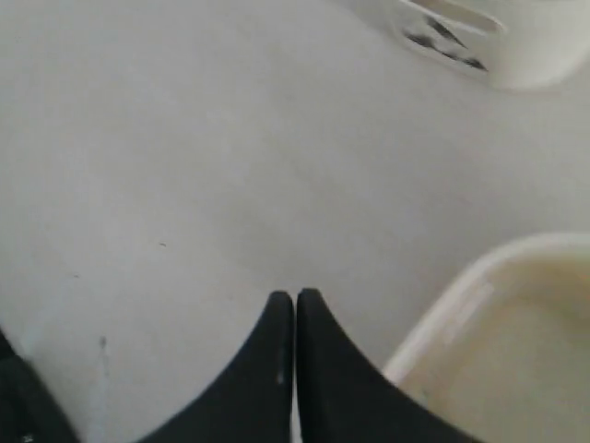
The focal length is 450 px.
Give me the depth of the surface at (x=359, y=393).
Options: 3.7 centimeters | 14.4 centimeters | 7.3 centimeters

7.3 centimeters

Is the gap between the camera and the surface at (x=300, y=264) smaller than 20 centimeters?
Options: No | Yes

No

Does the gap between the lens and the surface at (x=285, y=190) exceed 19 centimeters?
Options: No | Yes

Yes

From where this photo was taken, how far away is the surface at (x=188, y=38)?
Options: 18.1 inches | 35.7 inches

18.1 inches

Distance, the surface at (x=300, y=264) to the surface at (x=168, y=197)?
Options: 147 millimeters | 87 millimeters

147 millimeters

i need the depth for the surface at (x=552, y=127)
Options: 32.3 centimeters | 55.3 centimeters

32.3 centimeters

